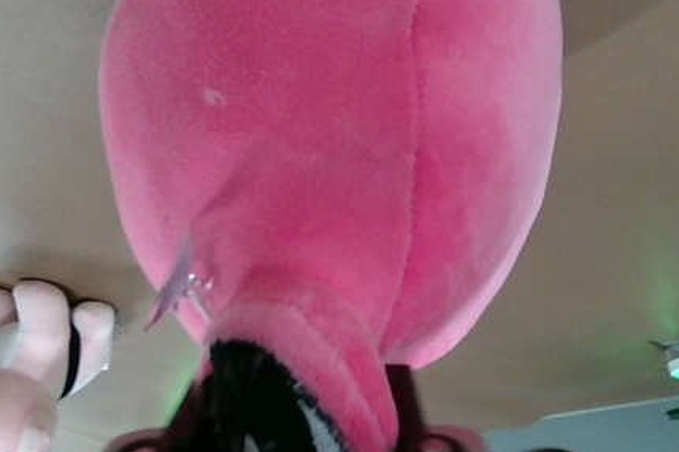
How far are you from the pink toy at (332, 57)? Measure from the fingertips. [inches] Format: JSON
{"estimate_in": 3.5}
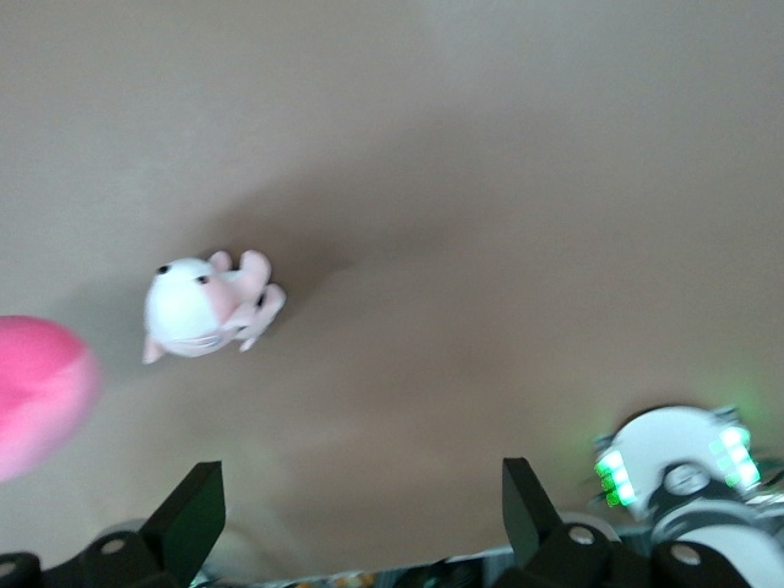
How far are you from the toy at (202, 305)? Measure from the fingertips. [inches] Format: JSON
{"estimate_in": 16.2}
